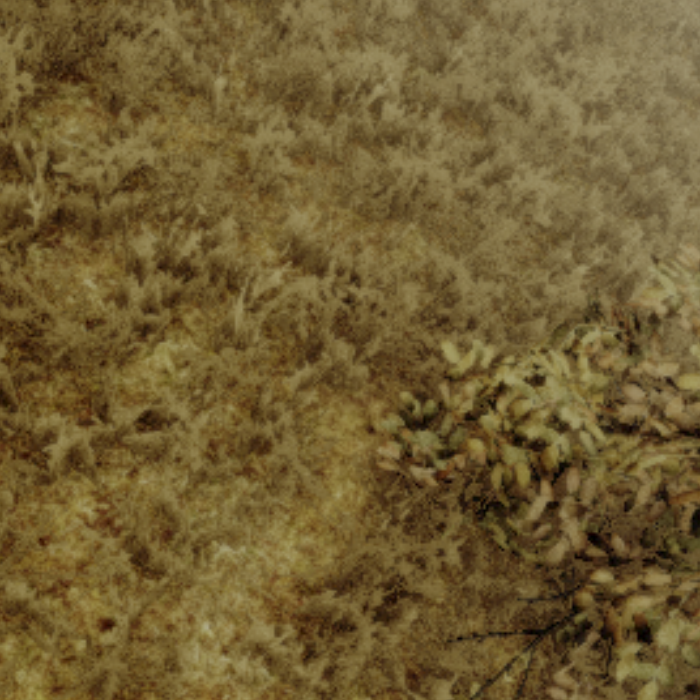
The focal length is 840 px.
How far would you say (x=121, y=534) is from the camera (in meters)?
4.10

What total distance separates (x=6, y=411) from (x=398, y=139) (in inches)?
121

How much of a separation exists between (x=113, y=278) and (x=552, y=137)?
10.4 ft

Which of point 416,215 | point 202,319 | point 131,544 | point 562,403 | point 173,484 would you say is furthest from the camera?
point 416,215

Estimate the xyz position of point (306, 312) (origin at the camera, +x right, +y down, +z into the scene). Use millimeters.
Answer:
(-219, -221, 4509)

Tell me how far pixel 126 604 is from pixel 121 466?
642 millimetres

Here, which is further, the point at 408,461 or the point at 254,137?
the point at 254,137

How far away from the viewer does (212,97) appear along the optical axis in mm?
5236

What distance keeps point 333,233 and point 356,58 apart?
1311 mm

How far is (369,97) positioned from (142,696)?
147 inches

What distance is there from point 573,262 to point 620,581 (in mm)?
2709

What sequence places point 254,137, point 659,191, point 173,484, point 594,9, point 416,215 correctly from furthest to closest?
point 594,9, point 659,191, point 254,137, point 416,215, point 173,484

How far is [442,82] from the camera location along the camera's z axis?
5520 millimetres

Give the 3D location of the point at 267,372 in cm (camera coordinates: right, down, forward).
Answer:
(-44, 10, 471)

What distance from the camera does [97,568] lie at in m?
3.84

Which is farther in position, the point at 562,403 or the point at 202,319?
the point at 202,319

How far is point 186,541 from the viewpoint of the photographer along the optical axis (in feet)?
13.1

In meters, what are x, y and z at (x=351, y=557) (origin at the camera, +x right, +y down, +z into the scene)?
(0.02, 0.90, 3.83)

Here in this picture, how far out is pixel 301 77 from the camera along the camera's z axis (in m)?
5.31

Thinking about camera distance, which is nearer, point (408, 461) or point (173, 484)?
point (408, 461)

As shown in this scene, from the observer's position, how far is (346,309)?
458 centimetres

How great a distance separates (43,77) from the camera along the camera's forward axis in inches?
188

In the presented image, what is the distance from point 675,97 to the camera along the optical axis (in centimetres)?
722
